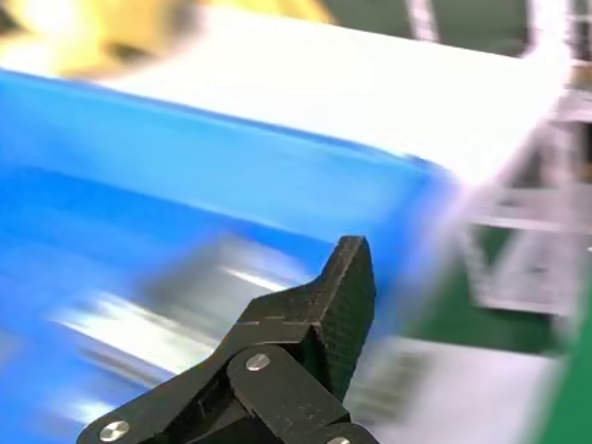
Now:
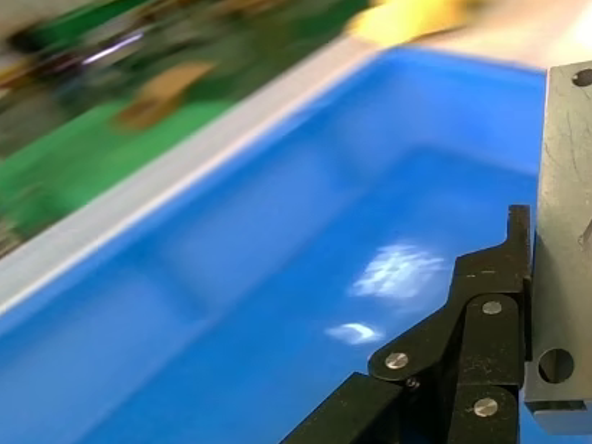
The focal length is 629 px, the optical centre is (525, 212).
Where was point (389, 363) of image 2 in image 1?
on the gripper
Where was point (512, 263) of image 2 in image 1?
on the gripper
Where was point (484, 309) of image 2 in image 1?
on the gripper
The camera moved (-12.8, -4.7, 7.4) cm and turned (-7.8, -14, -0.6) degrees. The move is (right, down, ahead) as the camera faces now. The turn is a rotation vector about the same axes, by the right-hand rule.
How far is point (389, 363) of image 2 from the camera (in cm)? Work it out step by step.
In image 1: it moves with the camera, so can't triangulate
Estimated depth ≈ 10.9 cm
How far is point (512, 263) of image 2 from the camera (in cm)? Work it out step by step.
In image 1: it moves with the camera, so can't triangulate
Estimated depth ≈ 14.0 cm
